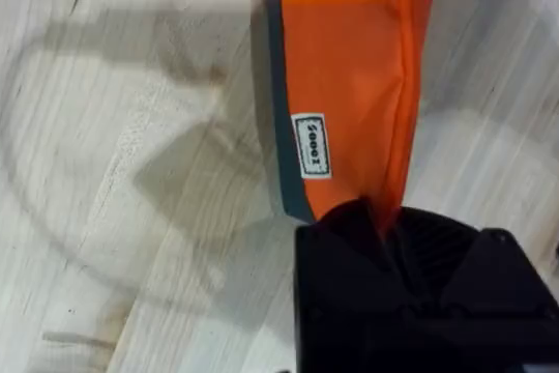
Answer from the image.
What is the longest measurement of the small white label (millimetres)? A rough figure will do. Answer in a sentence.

That's around 35 mm.

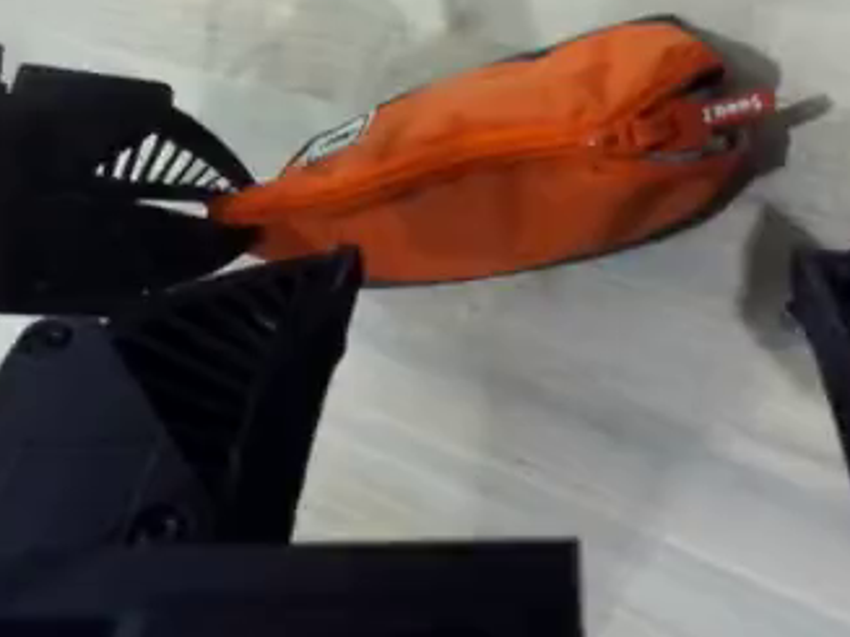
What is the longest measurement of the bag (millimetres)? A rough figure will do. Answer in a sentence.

That's around 215 mm.

